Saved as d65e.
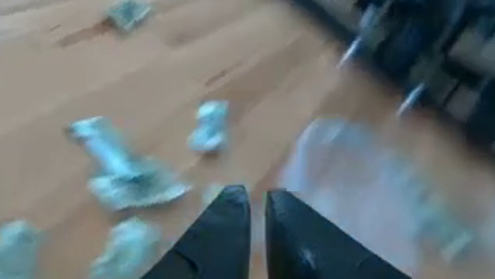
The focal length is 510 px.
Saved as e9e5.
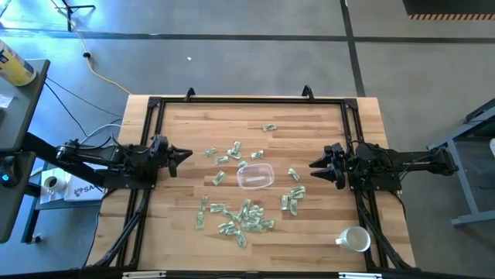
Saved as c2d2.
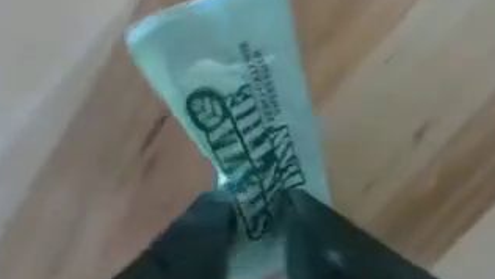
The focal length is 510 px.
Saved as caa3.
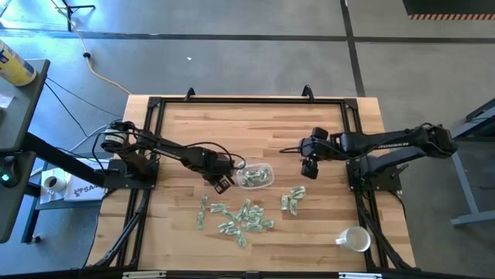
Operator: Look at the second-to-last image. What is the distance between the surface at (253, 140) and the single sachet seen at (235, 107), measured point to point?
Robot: 0.8 centimeters
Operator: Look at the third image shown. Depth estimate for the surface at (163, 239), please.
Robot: 8.0 centimeters
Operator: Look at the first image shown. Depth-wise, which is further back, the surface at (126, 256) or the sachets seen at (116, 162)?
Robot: The sachets seen at (116, 162)
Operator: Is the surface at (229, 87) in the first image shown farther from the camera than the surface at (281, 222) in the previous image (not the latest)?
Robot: Yes
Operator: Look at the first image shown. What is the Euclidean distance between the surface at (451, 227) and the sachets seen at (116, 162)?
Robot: 34.4 centimeters
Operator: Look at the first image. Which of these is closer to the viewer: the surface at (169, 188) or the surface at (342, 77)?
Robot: The surface at (169, 188)
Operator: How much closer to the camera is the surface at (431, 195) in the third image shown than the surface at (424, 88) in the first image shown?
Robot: 60.9 centimeters
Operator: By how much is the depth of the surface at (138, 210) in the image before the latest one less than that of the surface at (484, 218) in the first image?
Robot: 46.2 centimeters
